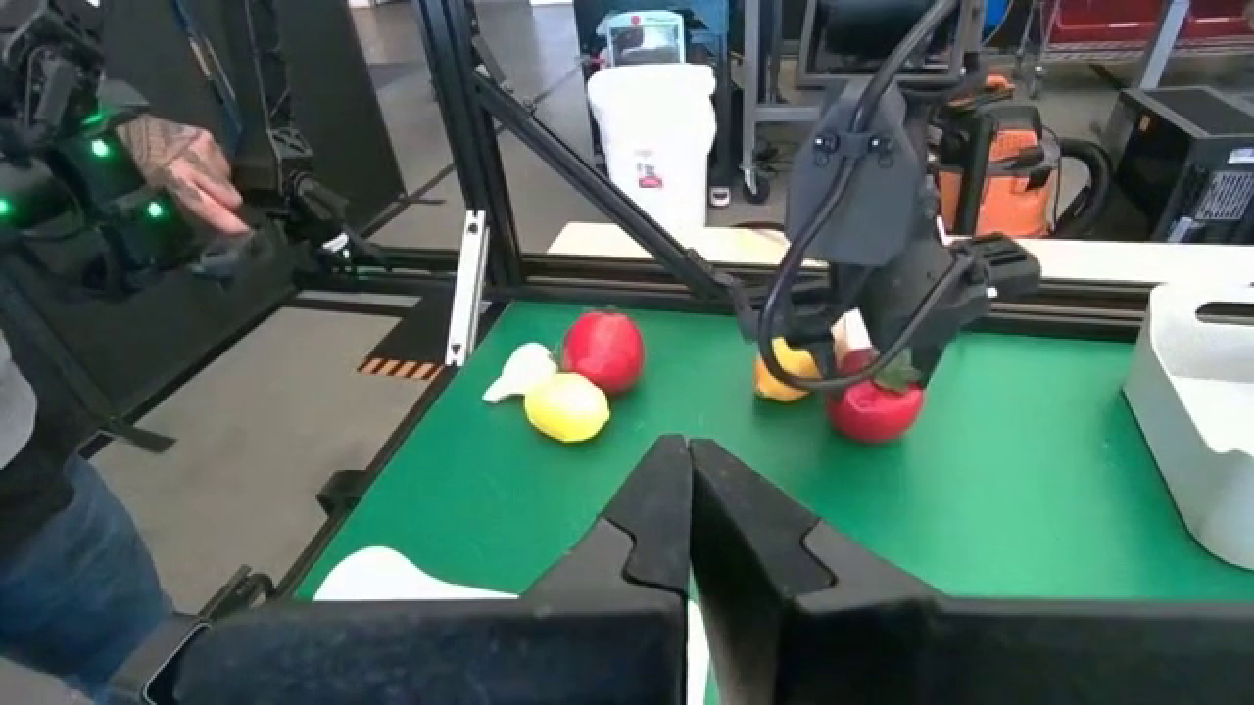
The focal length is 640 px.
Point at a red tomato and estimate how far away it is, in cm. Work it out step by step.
Location: (602, 345)
Edges: (570, 329), (641, 368)
Apparent span = √((641 − 570)² + (368 − 329)²) = 81 px
Real span ≈ 6.5 cm
Distance from the camera = focal length × real span ÷ apparent span = 640 × 6.5 ÷ 81 = 51.4 cm
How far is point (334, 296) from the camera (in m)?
2.491
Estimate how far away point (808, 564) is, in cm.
6.5
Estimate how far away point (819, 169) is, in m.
0.295
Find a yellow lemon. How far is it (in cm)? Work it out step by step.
Location: (563, 404)
Edges: (543, 385), (595, 436)
Apparent span = √((595 − 543)² + (436 − 385)²) = 73 px
Real span ≈ 5.5 cm
Distance from the camera = focal length × real span ÷ apparent span = 640 × 5.5 ÷ 73 = 48.2 cm
